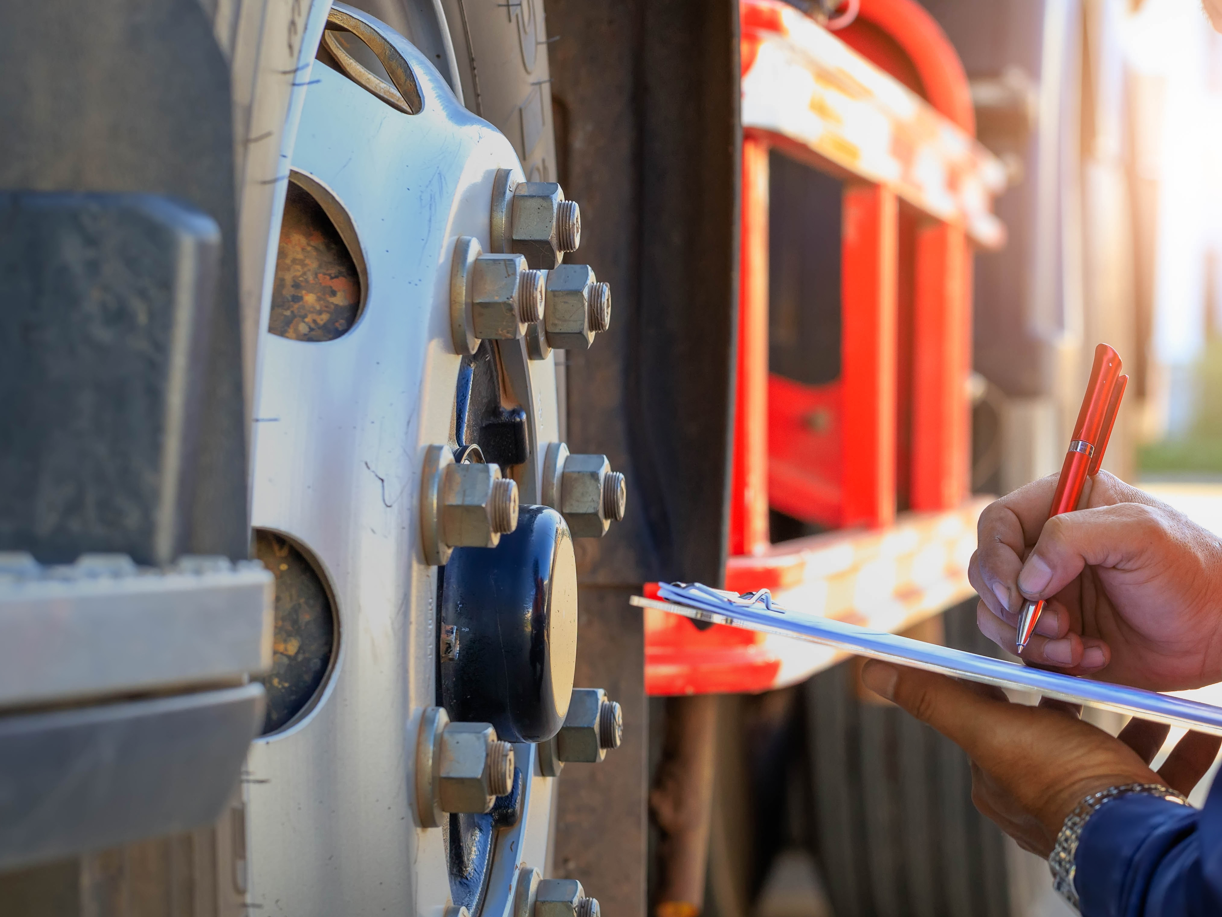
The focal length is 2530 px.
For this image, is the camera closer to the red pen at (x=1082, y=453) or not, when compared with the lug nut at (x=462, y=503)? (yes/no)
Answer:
no
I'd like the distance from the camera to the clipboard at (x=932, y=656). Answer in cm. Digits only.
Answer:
111.1
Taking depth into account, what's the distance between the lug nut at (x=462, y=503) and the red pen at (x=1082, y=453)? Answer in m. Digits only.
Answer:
0.376
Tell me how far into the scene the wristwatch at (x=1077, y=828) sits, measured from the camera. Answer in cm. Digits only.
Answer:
105.8
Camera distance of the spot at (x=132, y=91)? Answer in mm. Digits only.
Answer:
814
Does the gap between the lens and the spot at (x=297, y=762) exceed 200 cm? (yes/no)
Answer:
no
